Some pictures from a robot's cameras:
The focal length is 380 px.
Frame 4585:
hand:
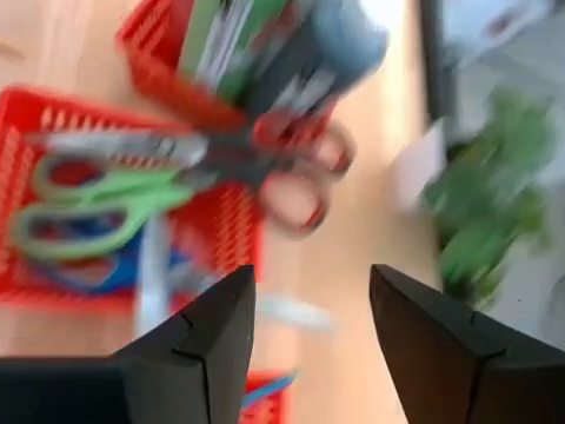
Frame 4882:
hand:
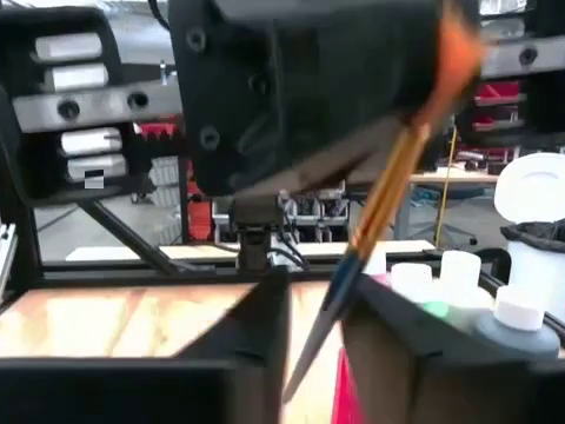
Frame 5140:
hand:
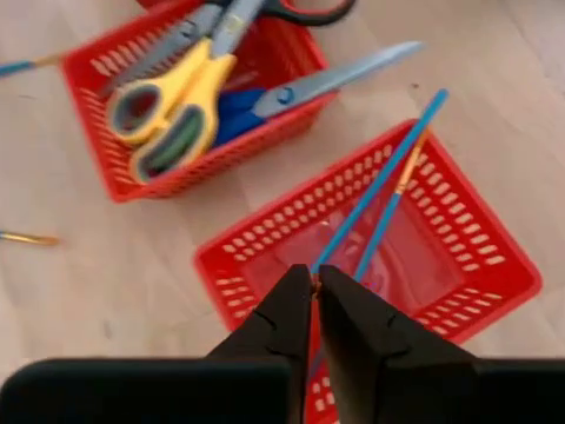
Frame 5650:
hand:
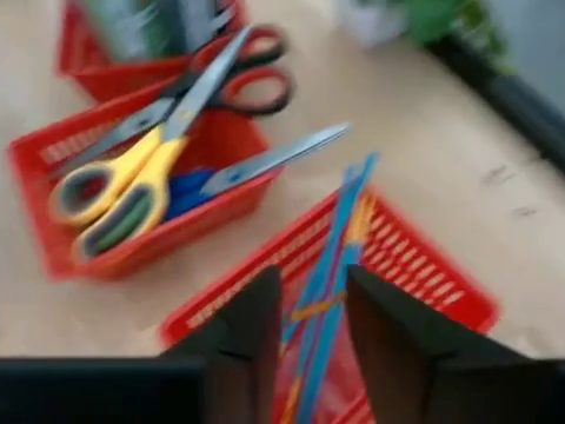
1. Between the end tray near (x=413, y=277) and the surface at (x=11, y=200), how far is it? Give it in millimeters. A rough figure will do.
It comes to 303mm.
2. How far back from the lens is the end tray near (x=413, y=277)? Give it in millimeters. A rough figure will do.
Close to 236mm.
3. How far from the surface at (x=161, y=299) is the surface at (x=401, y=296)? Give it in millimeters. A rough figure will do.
It's about 210mm.
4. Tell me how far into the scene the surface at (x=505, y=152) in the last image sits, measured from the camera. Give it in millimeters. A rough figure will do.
325mm, roughly.
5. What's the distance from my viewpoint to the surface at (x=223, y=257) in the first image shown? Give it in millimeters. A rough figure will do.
I'd estimate 263mm.
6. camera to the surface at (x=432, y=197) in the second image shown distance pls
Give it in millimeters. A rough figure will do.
Roughly 3280mm from the viewpoint.
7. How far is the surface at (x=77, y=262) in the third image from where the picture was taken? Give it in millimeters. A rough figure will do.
The depth is 273mm.
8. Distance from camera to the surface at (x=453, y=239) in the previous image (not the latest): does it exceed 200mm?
yes
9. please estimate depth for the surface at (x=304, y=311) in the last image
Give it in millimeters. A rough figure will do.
The surface at (x=304, y=311) in the last image sits about 229mm away.
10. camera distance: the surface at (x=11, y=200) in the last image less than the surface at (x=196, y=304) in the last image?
no
